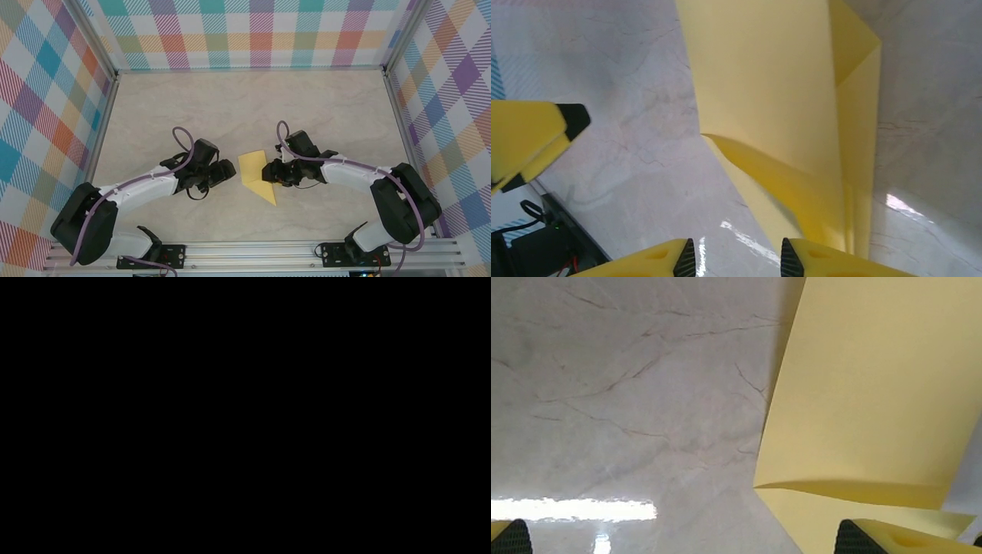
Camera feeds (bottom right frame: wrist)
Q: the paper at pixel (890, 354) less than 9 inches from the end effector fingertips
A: yes
